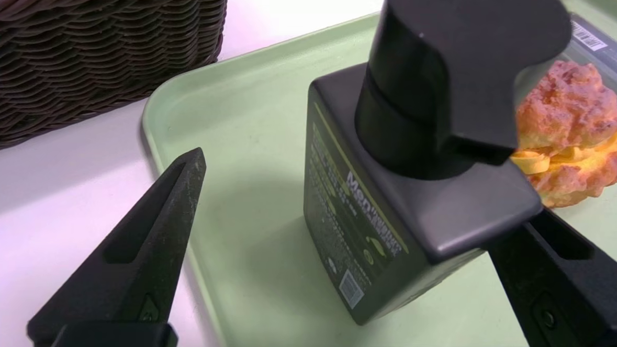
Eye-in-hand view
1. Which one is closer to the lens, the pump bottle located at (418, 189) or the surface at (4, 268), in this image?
the pump bottle located at (418, 189)
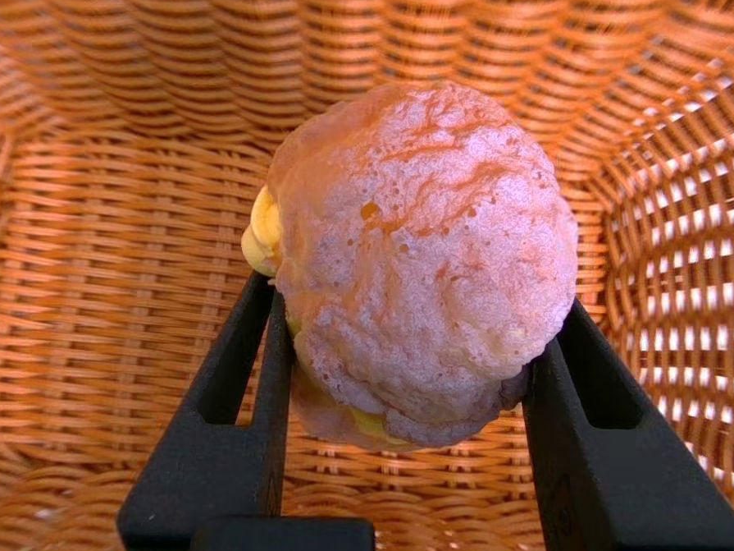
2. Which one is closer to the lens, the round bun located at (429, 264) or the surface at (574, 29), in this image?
the round bun located at (429, 264)
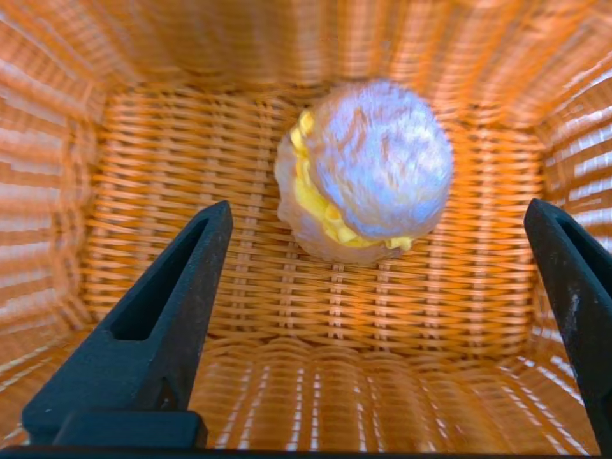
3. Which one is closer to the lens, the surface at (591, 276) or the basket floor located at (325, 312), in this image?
the surface at (591, 276)
